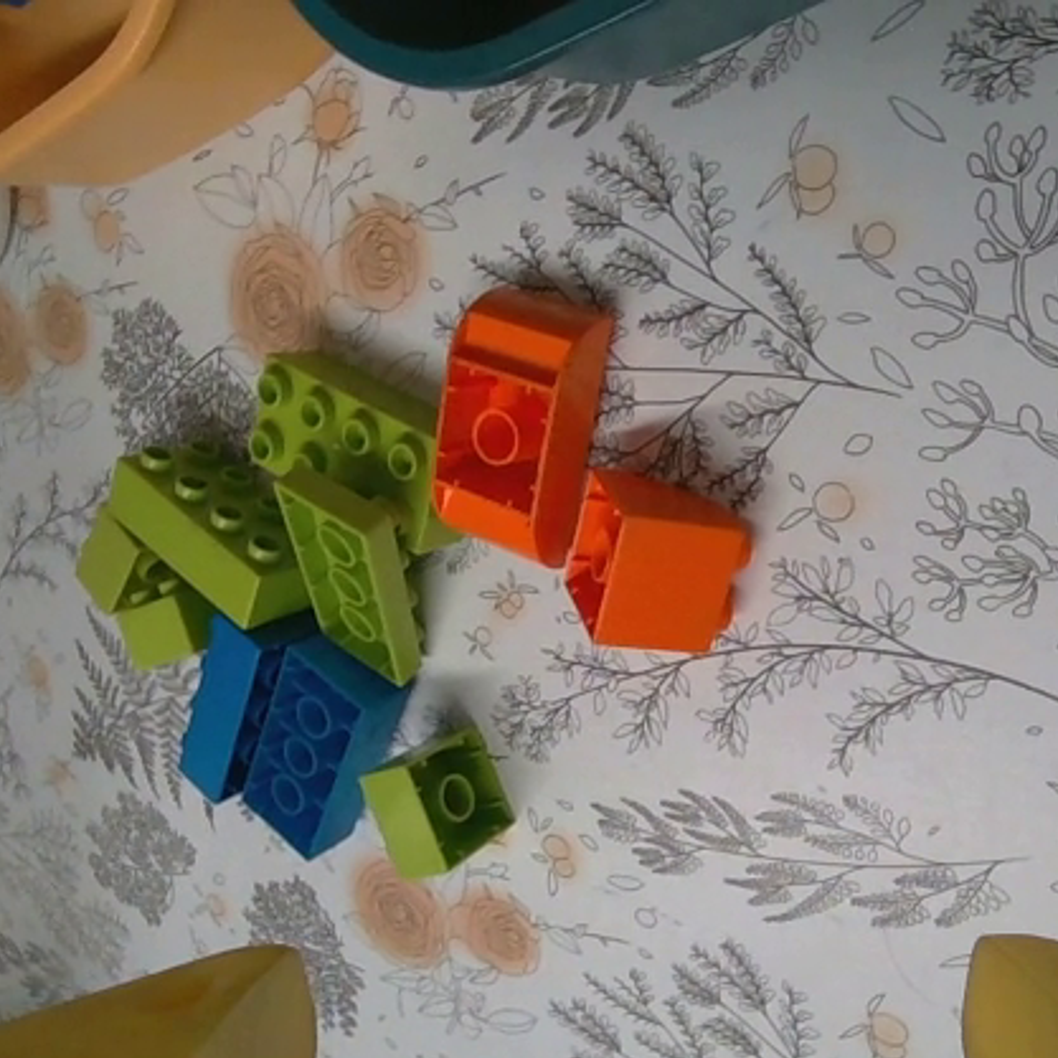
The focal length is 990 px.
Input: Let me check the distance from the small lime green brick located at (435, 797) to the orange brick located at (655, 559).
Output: approx. 10.2 cm
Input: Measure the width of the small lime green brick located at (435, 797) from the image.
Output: approx. 3.6 cm
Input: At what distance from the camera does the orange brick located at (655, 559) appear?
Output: approx. 21.5 cm
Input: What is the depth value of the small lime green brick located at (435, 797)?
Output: approx. 27.1 cm
